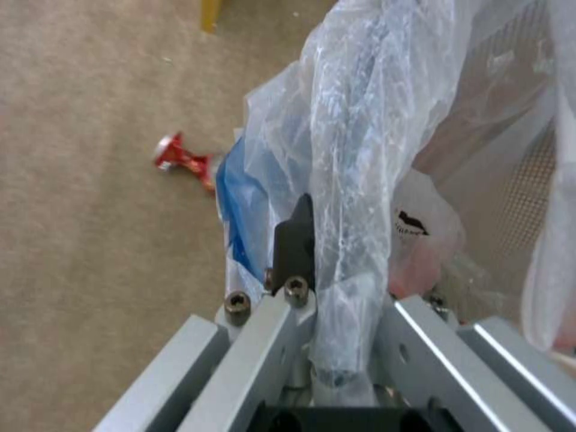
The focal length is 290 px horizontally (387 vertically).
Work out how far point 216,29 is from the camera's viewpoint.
62.6 cm
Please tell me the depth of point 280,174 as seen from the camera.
16.3 cm
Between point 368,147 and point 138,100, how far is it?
51.3 cm
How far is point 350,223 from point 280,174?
7.1 cm
